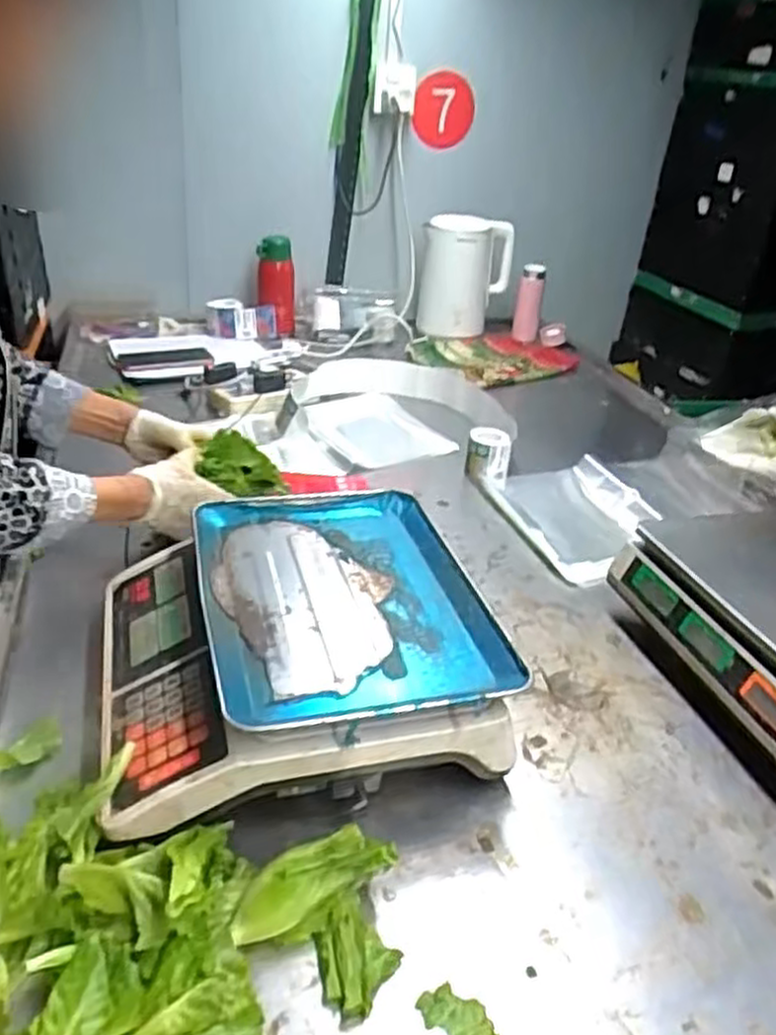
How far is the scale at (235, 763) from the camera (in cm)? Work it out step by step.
Edge pixels: (100, 675), (530, 675)
True size ≈ 38.8 cm
Size in the image = 530 - 100 = 430 px
Focal length ≈ 770 px
Distance = focal length × true size / size in the image = 770 × 38.8 / 430 = 69.5 cm
